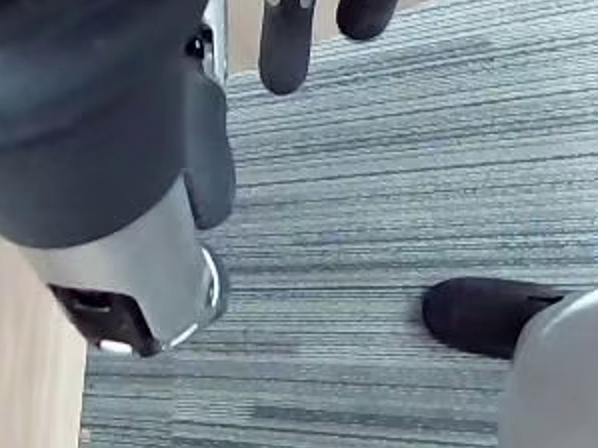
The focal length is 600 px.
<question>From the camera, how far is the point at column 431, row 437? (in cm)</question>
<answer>59.1 cm.</answer>
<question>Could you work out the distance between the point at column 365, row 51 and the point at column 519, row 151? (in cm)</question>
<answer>18.9 cm.</answer>
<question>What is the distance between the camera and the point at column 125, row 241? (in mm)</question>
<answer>82 mm.</answer>
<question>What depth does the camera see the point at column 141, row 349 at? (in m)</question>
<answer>0.107 m.</answer>
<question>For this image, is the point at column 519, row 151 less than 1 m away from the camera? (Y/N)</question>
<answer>Y.</answer>
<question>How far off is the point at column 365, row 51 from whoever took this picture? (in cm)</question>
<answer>67.3 cm.</answer>
